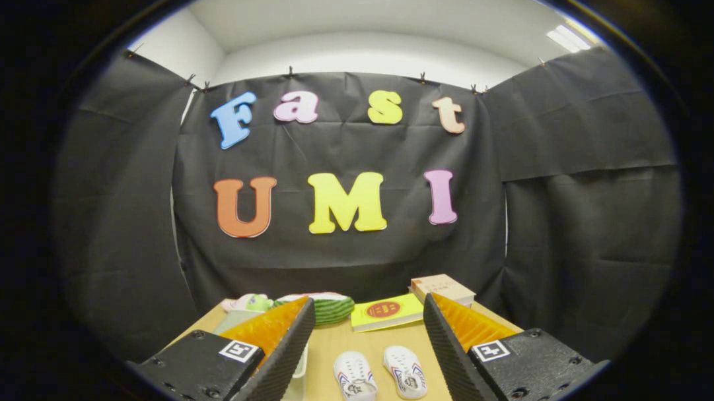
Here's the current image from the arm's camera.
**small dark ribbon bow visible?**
No.

**Tell me which of the green toy @ column 257, row 301 and pixel column 463, row 231 is more distant from the lens. Reply in plain English. It may not be in the frame, in which case answer "skip".**
Pixel column 463, row 231, it's more distant.

